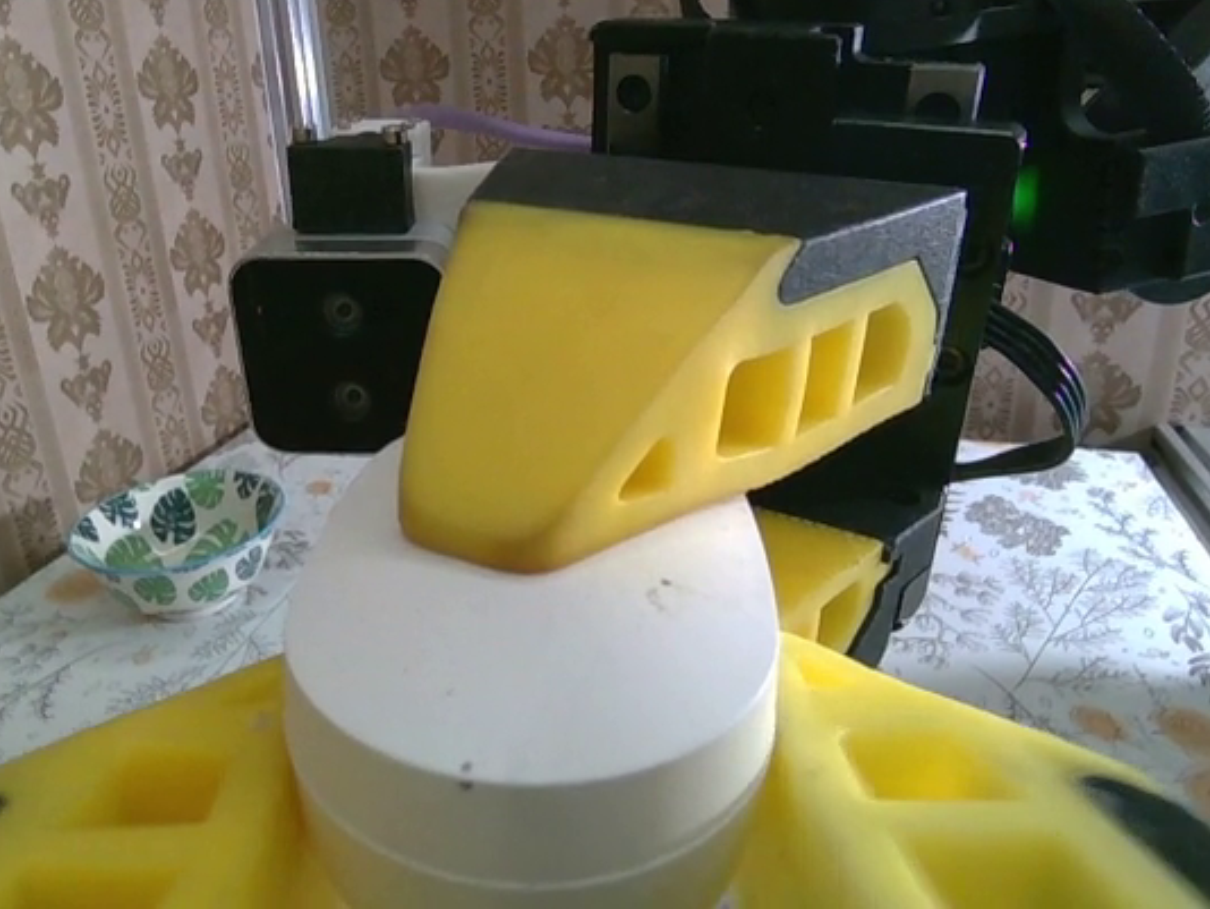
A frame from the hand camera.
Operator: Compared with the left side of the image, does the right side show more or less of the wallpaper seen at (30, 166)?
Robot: less
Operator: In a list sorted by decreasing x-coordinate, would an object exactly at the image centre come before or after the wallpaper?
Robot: before
